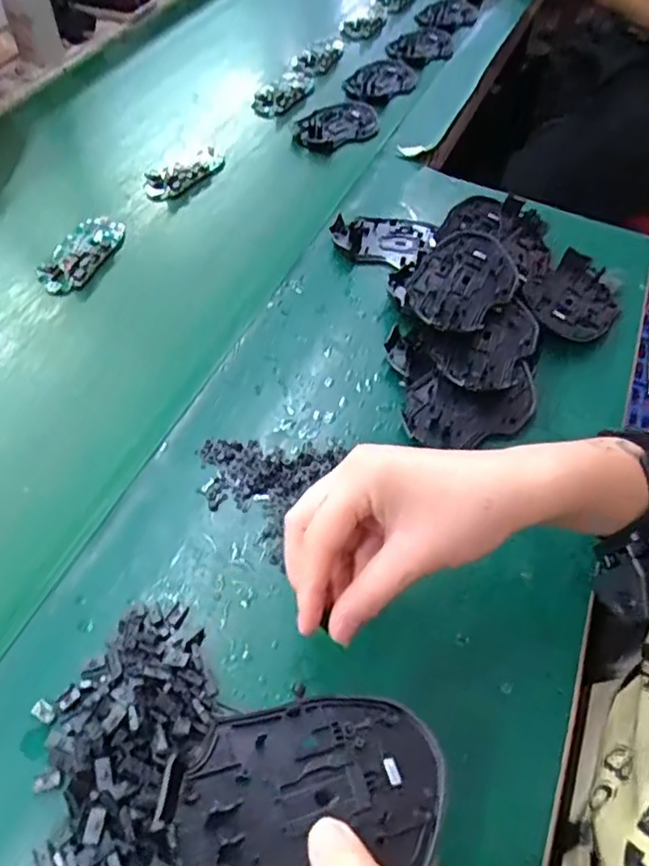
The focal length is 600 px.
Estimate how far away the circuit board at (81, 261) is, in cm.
53.4
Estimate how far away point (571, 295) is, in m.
0.512
